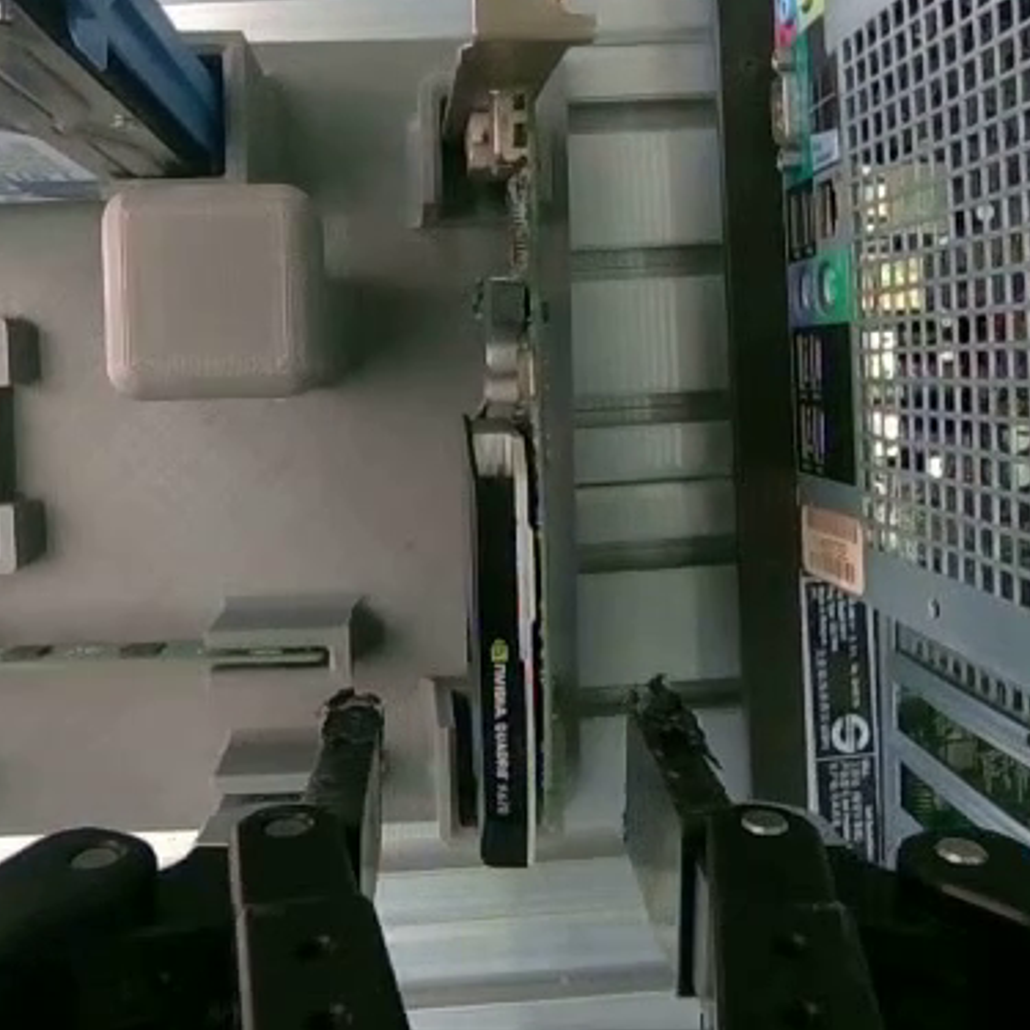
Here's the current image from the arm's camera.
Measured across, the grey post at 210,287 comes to 3.0 cm.
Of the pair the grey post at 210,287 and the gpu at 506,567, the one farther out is the gpu.
